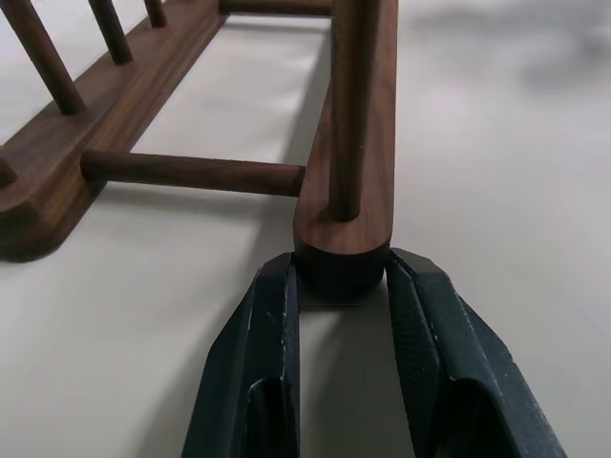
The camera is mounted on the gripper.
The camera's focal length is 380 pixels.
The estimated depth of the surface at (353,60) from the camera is 6.1 centimeters.
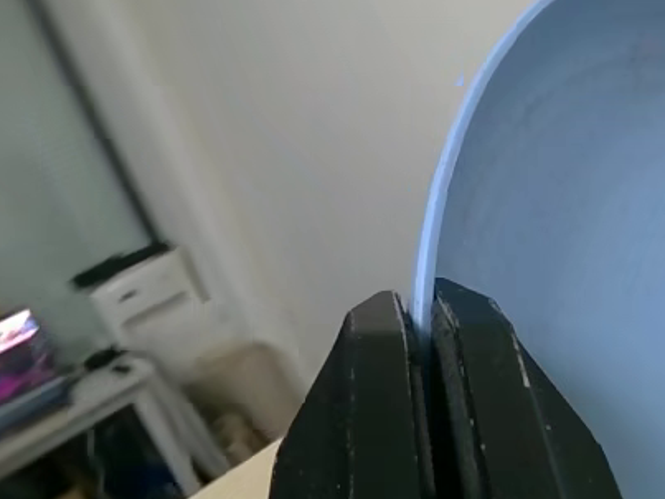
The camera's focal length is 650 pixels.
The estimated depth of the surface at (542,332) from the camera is 12.1 centimeters.
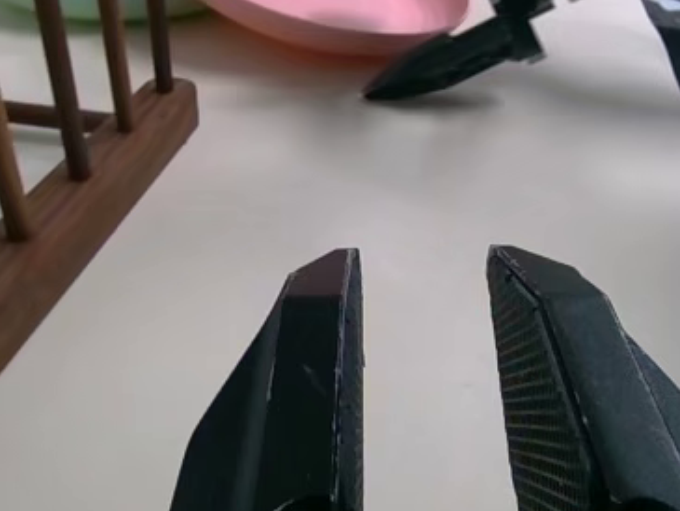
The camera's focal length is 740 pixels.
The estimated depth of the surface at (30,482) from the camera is 19.3 centimeters.
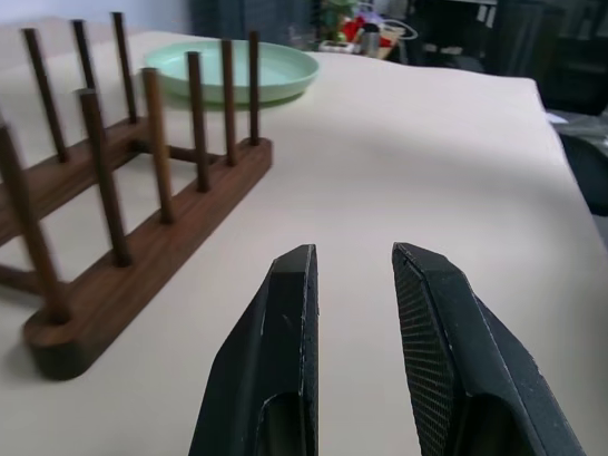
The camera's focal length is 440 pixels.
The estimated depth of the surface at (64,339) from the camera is 17.8 centimeters.
